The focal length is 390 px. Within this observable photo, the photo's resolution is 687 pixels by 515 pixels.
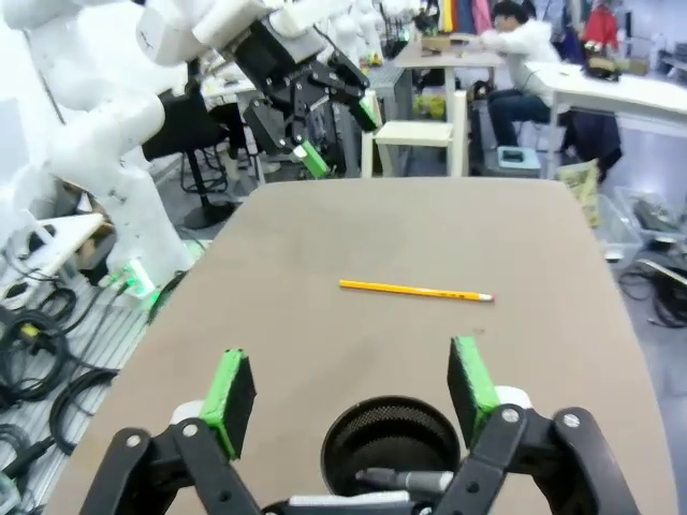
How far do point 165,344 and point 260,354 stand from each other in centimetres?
13.0

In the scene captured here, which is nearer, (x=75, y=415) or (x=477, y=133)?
(x=75, y=415)

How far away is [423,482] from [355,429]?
0.218 ft

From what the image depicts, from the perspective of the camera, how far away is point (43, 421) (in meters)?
0.504

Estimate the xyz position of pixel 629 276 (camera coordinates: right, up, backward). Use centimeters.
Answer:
(142.7, -4.5, -158.6)

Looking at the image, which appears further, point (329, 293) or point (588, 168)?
point (588, 168)

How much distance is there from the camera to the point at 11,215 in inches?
28.28

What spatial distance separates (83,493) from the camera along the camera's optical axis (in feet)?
0.913

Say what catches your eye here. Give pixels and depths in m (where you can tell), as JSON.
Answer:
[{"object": "holder", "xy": [391, 436], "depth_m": 0.256}, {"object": "grey pen", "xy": [403, 480]}]

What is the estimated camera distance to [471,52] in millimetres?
2033

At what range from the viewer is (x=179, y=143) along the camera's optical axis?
7.078 ft

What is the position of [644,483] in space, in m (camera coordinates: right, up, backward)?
(0.254, -0.183, -0.219)

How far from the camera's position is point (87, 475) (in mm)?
295

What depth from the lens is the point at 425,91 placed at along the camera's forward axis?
3856 millimetres

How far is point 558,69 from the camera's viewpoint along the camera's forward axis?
1562 millimetres

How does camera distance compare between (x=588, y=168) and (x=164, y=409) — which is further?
(x=588, y=168)

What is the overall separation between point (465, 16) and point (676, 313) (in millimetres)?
3124

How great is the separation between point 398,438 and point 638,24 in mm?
6851
